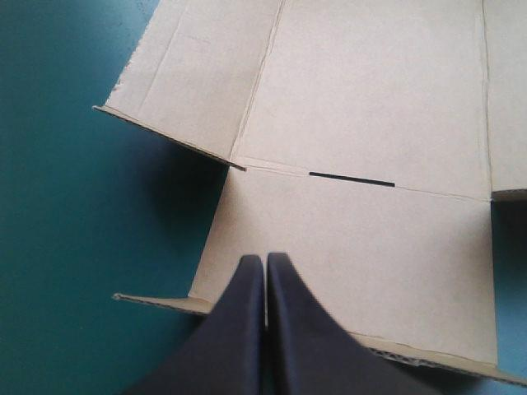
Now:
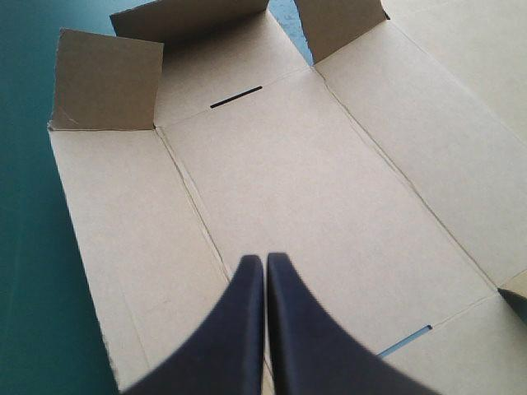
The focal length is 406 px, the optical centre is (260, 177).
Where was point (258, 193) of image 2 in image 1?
[280, 178]
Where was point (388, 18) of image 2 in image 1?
out of view
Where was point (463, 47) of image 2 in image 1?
out of view
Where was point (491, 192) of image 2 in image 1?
out of view
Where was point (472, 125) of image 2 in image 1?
out of view
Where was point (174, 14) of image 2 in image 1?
out of view
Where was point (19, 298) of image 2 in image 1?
out of view
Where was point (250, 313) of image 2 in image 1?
on the gripper
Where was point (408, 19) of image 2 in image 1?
out of view
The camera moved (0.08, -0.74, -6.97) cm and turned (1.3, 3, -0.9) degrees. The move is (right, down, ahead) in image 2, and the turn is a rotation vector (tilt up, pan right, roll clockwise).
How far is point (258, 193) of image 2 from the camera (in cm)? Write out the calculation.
Same point in image 1: (280, 178)
Lens distortion: small
Without the rotation = (280, 178) rotated by (-1.3, -3, 0.9) degrees = (259, 187)
Shift in y = 187 - 193 = -6 px, too small to triangulate
Depth by eye ~ 36.0 cm
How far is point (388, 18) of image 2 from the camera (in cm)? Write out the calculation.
Same point in image 1: out of view, so can't triangulate
Depth by eye ~ 46.6 cm
